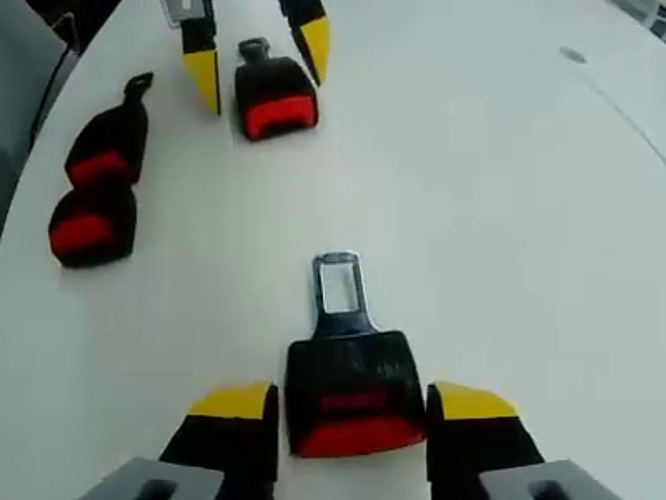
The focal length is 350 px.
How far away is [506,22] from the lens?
13.67 inches

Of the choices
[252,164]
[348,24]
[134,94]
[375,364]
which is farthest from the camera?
[348,24]

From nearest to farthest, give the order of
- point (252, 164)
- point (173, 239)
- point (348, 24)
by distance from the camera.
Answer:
point (173, 239) → point (252, 164) → point (348, 24)

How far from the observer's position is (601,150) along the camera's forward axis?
239 millimetres

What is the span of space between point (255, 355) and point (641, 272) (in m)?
0.247

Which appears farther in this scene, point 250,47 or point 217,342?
point 250,47

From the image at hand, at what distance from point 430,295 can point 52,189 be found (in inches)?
10.89

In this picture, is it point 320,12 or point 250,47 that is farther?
point 250,47

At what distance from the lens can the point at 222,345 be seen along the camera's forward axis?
0.152 m

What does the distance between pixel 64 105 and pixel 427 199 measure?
37.3cm

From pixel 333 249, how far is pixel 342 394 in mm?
84

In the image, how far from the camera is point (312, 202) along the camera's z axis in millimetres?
197

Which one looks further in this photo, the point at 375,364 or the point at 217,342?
the point at 217,342

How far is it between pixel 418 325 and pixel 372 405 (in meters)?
0.057

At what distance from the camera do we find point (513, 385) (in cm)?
14.0

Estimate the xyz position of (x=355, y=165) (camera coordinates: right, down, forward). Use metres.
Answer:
(0.014, -0.052, 0.213)

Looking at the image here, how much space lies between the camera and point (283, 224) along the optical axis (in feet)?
0.619

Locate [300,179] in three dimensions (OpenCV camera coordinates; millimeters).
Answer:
(-19, -42, 206)

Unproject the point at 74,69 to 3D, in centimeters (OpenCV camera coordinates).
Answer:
(-33.8, -23.2, 32.2)

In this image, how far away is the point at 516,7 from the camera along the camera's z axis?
380mm

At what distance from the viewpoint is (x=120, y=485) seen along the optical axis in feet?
0.164

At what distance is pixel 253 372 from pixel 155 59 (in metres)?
0.344

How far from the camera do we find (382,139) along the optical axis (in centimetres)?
22.8
